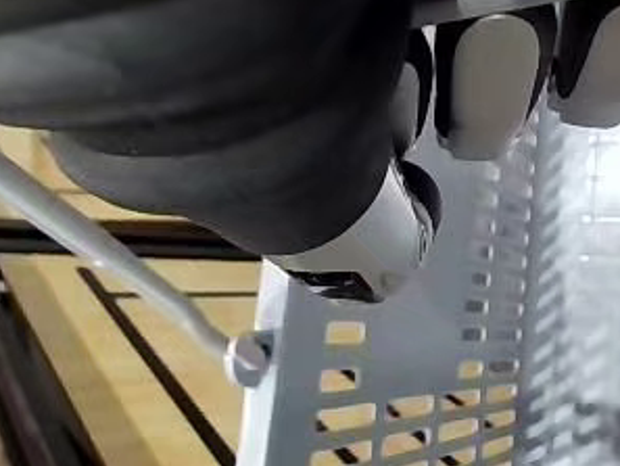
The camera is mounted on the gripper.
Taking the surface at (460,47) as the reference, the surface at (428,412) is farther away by eighteen centimetres.
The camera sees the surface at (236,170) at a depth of seven centimetres.
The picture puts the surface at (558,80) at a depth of nine centimetres.
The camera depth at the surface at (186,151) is seven centimetres.
